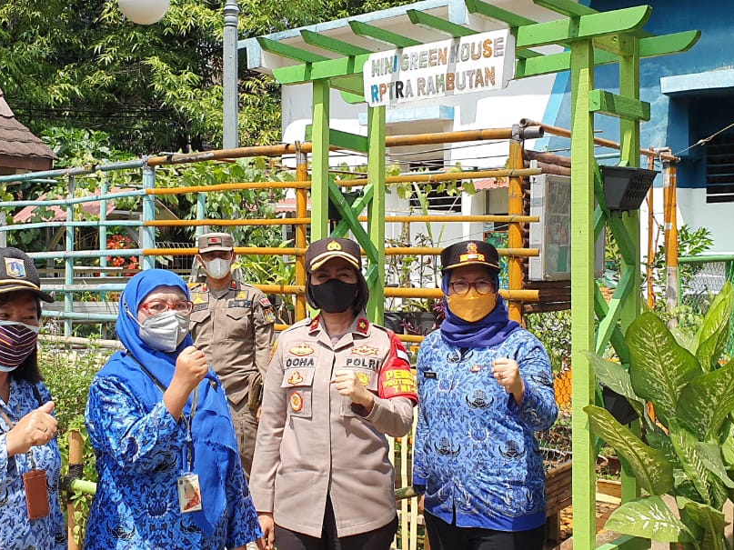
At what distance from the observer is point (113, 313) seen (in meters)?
8.88

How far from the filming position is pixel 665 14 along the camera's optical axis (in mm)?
10588

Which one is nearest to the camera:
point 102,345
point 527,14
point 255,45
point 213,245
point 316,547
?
point 316,547

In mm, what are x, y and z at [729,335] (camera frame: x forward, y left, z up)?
(8283, -3172, -525)

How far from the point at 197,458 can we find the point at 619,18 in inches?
86.7

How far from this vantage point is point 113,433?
2.54m

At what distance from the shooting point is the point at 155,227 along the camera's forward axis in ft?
26.9

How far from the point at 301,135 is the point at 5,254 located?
38.5 feet

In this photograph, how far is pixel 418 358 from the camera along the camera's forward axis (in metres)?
3.45

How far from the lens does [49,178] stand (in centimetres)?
955

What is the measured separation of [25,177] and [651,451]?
6753 mm

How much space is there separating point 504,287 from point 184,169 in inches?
130

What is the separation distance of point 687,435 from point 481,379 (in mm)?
967

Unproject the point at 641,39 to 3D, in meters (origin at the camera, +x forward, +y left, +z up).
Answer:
(4.12, -1.19, 1.02)

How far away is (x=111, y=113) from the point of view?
63.7 feet

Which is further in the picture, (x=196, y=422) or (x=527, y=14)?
(x=527, y=14)

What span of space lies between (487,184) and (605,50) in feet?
23.3

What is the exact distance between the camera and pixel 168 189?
24.7ft

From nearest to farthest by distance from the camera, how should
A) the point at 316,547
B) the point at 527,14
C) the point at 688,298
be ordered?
the point at 316,547
the point at 688,298
the point at 527,14

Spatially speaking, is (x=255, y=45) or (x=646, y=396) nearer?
(x=646, y=396)

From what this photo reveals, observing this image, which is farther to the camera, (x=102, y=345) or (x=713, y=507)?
(x=102, y=345)

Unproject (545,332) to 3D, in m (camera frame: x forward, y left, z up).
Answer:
(7.55, -1.42, -0.46)

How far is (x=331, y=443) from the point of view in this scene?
10.4ft
